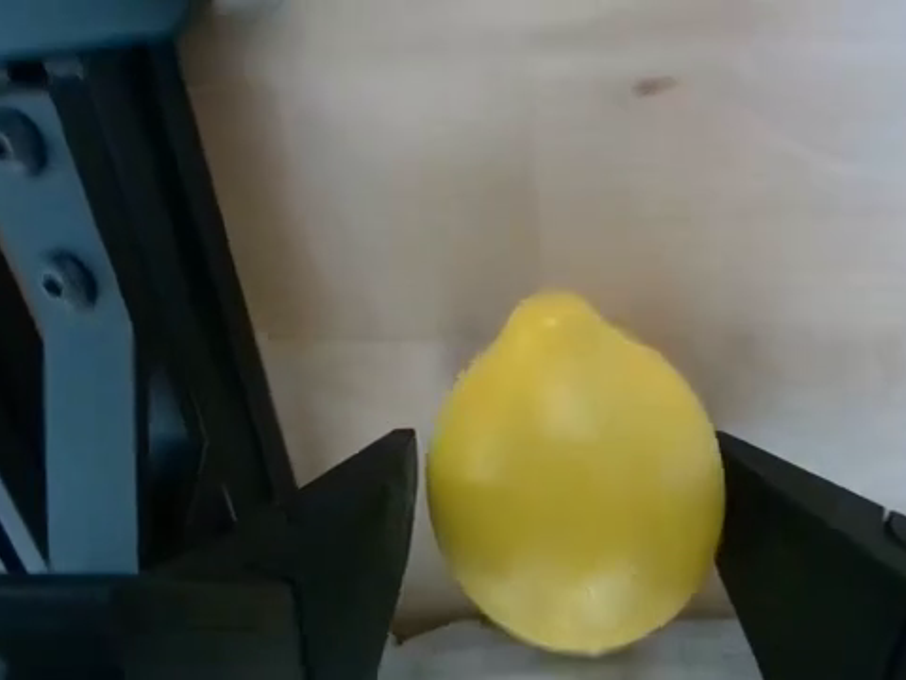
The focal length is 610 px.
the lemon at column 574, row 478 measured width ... 4.4 centimetres
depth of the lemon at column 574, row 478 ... 8.1 centimetres
